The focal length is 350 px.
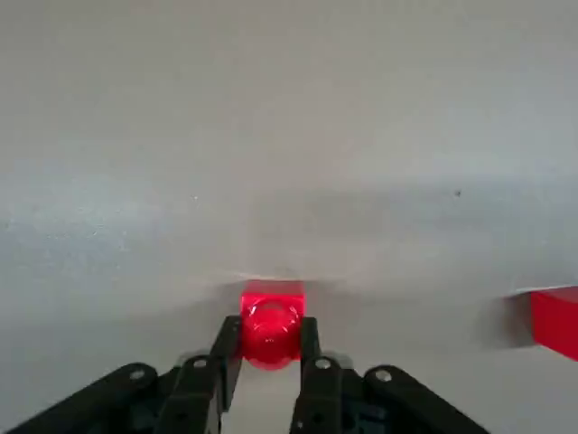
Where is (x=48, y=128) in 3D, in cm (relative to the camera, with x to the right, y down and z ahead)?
(-13.2, -5.1, 18.9)

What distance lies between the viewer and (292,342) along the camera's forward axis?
0.145 m

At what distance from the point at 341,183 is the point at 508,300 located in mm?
117

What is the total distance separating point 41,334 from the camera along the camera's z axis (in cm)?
19.0

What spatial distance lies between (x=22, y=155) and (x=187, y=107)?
0.093 meters

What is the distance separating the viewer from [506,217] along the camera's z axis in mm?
198

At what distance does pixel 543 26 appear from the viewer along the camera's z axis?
0.199m

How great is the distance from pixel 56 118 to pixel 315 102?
0.142 meters

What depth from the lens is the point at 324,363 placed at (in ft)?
0.350

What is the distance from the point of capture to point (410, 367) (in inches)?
7.73

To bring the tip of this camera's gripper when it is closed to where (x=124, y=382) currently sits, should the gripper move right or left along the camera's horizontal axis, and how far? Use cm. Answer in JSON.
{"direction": "left", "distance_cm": 3.9}

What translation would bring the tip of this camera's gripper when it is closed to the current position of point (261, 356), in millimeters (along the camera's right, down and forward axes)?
(-4, 5, -12)

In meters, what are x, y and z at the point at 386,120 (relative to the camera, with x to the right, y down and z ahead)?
(0.053, -0.057, 0.196)

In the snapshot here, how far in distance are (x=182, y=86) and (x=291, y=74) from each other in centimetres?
6.0

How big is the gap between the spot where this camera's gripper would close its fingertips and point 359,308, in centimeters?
6.1

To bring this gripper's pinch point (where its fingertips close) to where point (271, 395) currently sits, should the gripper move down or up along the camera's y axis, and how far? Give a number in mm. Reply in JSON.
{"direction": "down", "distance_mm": 46}

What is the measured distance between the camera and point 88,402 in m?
0.090

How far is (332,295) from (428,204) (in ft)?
0.243

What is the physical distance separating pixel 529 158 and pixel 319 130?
0.122 m

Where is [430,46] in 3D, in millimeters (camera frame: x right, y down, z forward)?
(79, -99, 197)

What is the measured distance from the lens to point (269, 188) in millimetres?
194

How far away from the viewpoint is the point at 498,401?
19.9 centimetres
